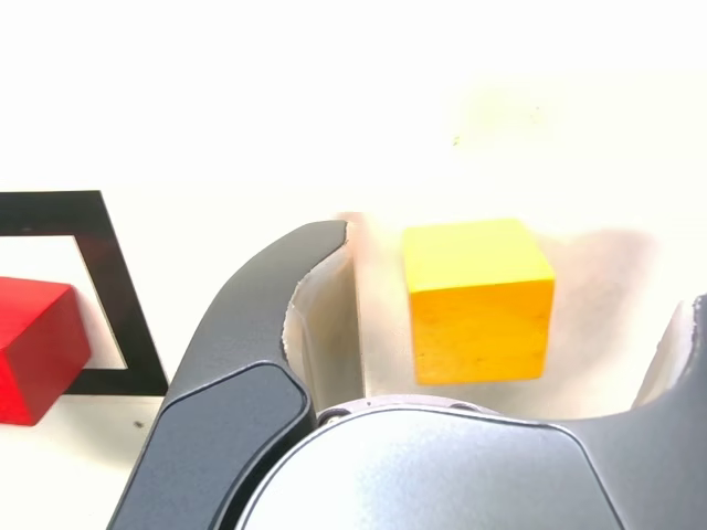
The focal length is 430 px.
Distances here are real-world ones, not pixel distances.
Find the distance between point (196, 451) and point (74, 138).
They're about 5.2 in apart.
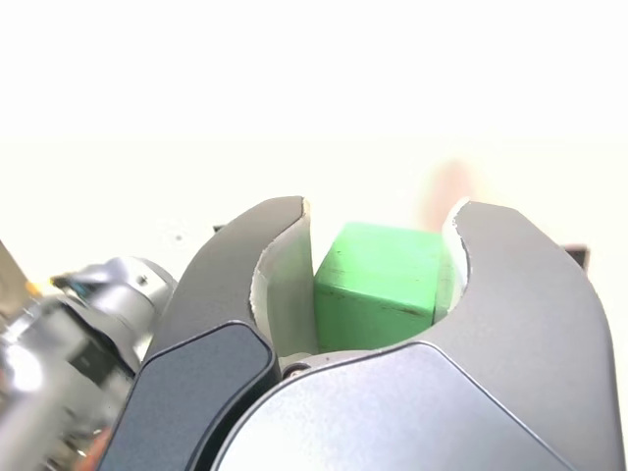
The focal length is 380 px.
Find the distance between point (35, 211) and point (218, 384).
They're about 16.8 in apart.
